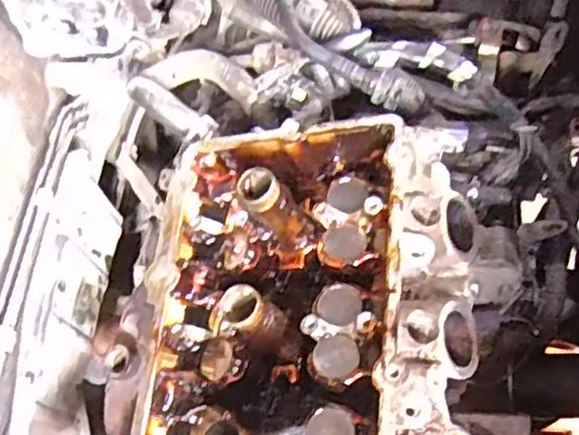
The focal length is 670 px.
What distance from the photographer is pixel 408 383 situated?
1.280ft

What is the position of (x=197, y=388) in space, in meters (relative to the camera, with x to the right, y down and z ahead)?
(-0.063, 0.119, 0.461)

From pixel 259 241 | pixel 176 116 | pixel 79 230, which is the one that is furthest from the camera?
pixel 79 230

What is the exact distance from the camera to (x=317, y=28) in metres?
0.538

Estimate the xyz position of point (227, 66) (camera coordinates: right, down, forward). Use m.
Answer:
(-0.055, -0.138, 0.653)

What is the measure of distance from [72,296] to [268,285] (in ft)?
0.709

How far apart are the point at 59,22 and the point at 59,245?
183 mm

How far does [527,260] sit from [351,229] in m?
0.233

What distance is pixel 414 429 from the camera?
38.3 cm

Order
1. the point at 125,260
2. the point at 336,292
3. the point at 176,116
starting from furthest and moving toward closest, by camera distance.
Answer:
the point at 125,260, the point at 176,116, the point at 336,292

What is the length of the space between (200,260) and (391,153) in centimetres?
15.9

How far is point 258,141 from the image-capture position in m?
0.516

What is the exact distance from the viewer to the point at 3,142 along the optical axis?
0.592 m

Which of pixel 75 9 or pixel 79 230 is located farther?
pixel 79 230

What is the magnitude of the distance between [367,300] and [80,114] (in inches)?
13.78

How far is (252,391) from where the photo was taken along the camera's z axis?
48.3 centimetres

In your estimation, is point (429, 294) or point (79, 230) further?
point (79, 230)

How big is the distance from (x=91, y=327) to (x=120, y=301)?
146mm

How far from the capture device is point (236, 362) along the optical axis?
1.502 ft

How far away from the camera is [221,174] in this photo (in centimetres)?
54.3

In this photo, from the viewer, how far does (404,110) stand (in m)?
0.566

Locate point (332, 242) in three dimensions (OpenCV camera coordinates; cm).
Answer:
(3.0, 1.8, 46.6)

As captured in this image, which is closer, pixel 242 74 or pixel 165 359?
pixel 165 359
